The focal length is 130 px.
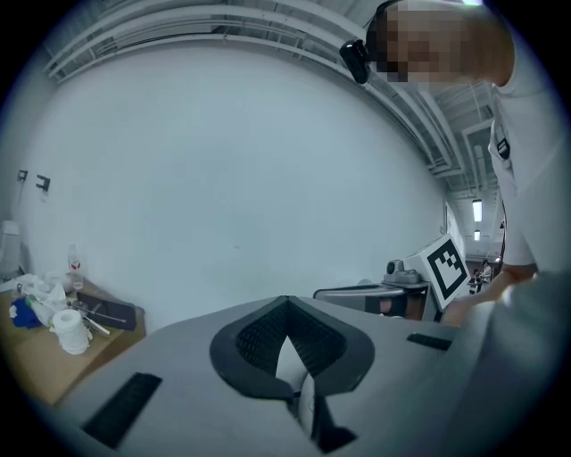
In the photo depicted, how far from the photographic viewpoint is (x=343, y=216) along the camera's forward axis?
70.9cm

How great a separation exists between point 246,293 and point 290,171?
0.592m

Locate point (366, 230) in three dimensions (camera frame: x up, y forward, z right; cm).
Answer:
(-1.1, 76.8, 50.0)

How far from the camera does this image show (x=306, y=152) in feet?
2.142

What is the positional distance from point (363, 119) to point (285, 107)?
0.713 m

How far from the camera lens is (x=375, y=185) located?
2.683ft

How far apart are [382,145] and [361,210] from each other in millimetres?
700

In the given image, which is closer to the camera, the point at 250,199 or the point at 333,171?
the point at 250,199

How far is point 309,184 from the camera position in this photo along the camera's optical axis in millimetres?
648

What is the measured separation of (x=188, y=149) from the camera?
47.5cm

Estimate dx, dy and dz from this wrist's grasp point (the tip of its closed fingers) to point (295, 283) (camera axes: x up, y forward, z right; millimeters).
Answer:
(-204, 499, 38)

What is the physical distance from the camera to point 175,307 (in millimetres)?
438

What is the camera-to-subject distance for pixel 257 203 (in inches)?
22.33

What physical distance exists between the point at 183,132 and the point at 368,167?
1108 mm

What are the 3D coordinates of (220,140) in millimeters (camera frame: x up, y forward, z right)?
(408, 520, -300)

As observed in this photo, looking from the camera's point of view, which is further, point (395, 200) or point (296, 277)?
point (395, 200)

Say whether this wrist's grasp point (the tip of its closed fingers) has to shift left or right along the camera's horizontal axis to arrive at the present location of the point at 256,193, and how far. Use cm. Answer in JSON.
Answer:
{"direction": "left", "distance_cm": 13.6}

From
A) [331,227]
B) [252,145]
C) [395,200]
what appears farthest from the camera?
[395,200]

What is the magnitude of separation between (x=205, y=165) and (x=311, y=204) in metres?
0.521

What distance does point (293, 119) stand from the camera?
2.095 ft

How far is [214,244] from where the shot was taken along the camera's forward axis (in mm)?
508

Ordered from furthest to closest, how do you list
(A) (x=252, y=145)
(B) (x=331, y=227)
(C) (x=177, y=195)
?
(B) (x=331, y=227), (A) (x=252, y=145), (C) (x=177, y=195)

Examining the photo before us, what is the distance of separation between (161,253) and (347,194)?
96.8 cm

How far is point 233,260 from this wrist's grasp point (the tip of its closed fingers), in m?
0.481

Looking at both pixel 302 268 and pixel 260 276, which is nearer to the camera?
pixel 260 276

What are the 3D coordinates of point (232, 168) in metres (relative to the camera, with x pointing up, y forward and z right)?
(0.266, 0.537, -0.234)

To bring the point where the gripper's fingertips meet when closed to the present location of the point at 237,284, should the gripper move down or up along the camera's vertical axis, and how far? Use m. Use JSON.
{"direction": "down", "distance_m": 0.181}
